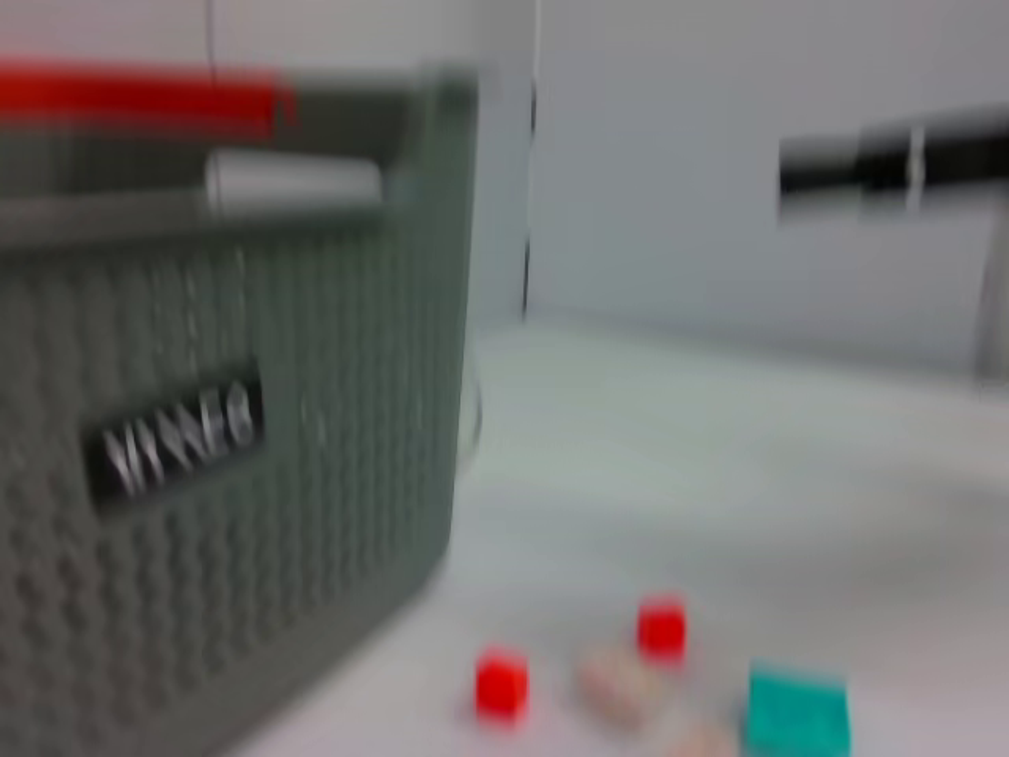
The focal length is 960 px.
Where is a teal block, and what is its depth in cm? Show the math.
Pixel: (798, 713)
Edge pixels: (746, 709), (847, 709)
Apparent span = 847 − 746 = 101 px
True span ≈ 3.2 cm
Distance = focal length × true span / apparent span = 960 × 3.2 / 101 = 30.4 cm
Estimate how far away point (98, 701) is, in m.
0.24
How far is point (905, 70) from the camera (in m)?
0.77
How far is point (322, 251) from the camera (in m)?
0.28
